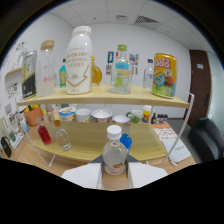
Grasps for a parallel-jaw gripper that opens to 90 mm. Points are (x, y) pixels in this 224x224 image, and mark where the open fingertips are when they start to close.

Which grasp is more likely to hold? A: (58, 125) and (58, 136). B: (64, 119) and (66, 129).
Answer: A

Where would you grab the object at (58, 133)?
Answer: [[50, 132], [68, 130]]

